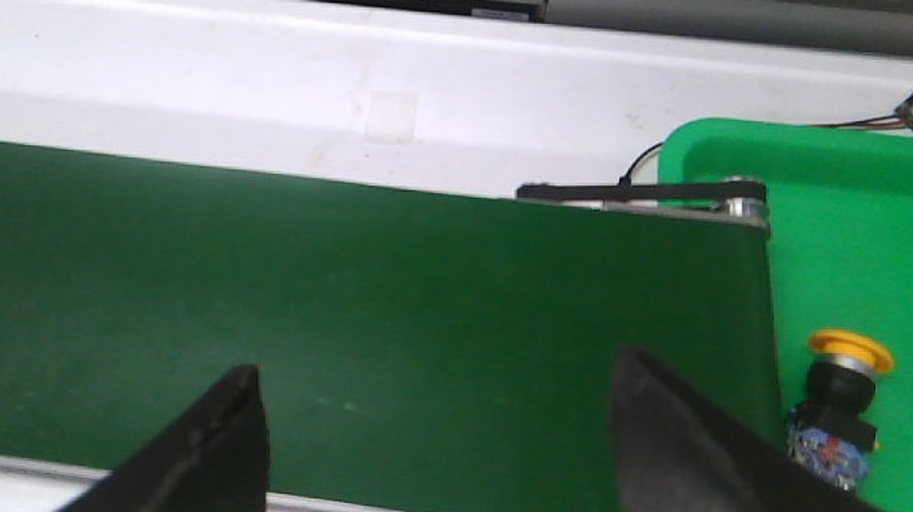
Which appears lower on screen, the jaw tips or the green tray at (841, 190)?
The jaw tips.
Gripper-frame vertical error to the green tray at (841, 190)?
6.6 cm down.
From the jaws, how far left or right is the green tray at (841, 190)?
22.9 cm right.
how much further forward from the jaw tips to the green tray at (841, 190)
Roughly 30.4 cm.
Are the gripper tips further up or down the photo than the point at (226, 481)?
Up.
